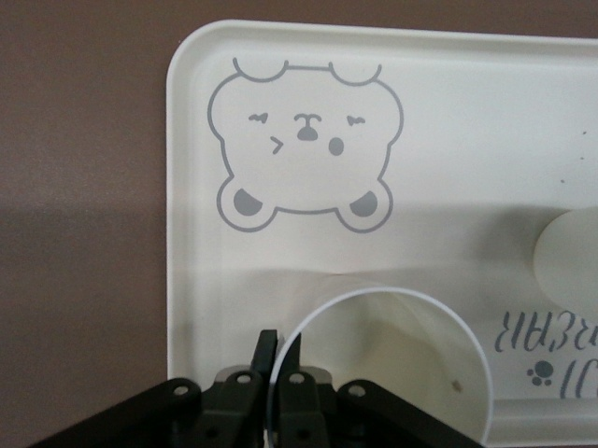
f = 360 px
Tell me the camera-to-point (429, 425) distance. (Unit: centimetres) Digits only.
9.5
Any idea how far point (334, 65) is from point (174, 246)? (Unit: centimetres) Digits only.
12.6
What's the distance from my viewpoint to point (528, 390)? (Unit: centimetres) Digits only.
20.8
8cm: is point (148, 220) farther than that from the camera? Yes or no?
Yes.
